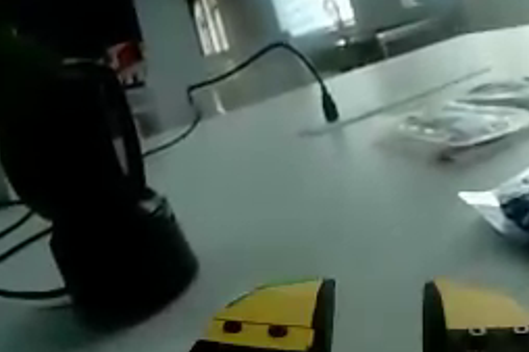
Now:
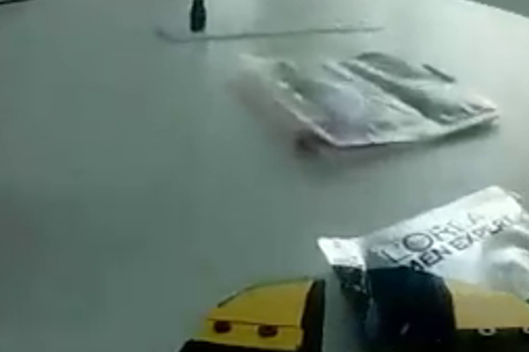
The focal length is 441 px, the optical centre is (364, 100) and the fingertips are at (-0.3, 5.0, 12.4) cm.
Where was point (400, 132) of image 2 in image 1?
[514, 125]
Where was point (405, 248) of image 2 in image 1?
[524, 184]
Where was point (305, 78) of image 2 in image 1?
[431, 118]
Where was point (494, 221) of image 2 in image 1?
out of view
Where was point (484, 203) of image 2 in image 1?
out of view
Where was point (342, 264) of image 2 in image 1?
[482, 204]
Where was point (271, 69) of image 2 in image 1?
[402, 121]
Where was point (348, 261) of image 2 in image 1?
[486, 202]
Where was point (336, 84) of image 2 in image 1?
[457, 114]
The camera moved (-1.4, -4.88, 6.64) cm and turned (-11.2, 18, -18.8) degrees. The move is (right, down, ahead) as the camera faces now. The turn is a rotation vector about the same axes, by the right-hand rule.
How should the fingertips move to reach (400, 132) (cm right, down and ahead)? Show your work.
Match in image 1: (514, 125)
Lens distortion: small
Corrected for the turn = (514, 125) rotated by (11.2, -18, 18.8) degrees = (371, 63)
Parallax in y = 63 - 132 = -69 px
Pixels from centre = 63 - 100 = -37 px
Depth = (focal length · move down - pixels from centre · move ahead) / parallax = (441 · (-4.88) - (-37) · 6.64) / (-69) = (-2152.08 - (-245.68)) / (-69) = -1906.4 / (-69) = 27.6 cm
Right of the camera = (x - centre x) · depth / focal length = (400 - 364) · 27.6 / 441 = 2.3 cm
Down from the camera = (y - centre y) · depth / focal length = (132 - 100) · 27.6 / 441 = 2.0 cm
From the fingertips = (right, down, depth) - fingertips = (2.3, 2.0, 27.6) - (-0.3, 5.0, 12.4) = (2.6, -3.0, 15.2) cm
Between the fingers? no
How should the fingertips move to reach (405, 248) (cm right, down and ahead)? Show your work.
Match in image 1: (524, 184)
Lens distortion: noticeable, but triangulation still works here
Corrected for the turn = (524, 184) rotated by (11.2, -18, 18.8) degrees = (360, 117)
Parallax in y = 117 - 248 = -131 px
Pixels from centre = 117 - 100 = 17 px
Depth = (focal length · move down - pixels from centre · move ahead) / parallax = (441 · (-4.88) - 17 · 6.64) / (-131) = (-2152.08 - 112.88) / (-131) = -2264.96 / (-131) = 17.3 cm
Right of the camera ≈ 1.7 cm
Down from the camera ≈ 6.1 cm
From the fingertips = (right, down, depth) - fingertips = (1.7, 6.1, 17.3) - (-0.3, 5.0, 12.4) = (2.0, 1.1, 4.9) cm
Between the fingers? no
